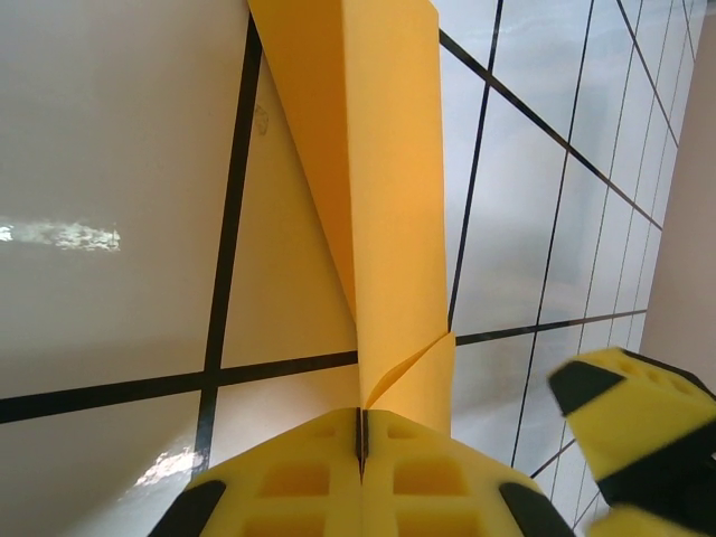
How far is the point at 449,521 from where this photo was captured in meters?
0.06

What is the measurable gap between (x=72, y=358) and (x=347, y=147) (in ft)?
0.23

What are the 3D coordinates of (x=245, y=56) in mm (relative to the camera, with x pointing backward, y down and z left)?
(-88, -43, 22)

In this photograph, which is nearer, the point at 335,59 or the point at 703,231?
the point at 335,59

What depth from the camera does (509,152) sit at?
18.4 cm

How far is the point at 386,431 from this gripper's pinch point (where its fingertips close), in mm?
14

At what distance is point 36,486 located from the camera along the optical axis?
0.237 ft

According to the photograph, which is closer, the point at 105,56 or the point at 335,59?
the point at 105,56

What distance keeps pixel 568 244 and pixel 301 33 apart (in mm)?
223

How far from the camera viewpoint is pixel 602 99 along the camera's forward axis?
271mm

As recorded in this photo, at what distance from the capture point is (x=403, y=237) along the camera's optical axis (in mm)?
132

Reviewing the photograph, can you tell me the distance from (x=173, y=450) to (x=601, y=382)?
0.16m

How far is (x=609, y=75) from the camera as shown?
10.81 inches

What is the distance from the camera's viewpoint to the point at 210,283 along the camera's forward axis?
0.298 feet

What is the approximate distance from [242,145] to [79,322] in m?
0.04

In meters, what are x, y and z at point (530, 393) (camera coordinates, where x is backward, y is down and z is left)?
(-0.254, 0.071, -0.101)

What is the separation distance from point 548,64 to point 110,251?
0.666 ft

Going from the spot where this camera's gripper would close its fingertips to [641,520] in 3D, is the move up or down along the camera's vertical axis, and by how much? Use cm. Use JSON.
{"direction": "down", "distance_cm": 3.1}

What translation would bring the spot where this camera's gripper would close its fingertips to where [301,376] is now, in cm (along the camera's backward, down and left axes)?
(-2.1, -0.7, 1.5)

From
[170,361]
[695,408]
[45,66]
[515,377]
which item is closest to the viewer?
[45,66]

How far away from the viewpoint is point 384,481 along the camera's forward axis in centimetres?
6.5

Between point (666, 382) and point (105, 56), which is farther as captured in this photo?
point (666, 382)

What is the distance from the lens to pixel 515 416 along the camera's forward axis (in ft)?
0.79

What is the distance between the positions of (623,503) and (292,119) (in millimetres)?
212

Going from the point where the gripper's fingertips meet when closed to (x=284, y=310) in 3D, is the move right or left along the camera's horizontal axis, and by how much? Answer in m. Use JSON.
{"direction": "left", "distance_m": 0.019}

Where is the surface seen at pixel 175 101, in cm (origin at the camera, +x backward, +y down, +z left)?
(-7.9, -3.1, 3.3)

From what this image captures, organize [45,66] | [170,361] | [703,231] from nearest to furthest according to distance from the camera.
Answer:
[45,66] < [170,361] < [703,231]
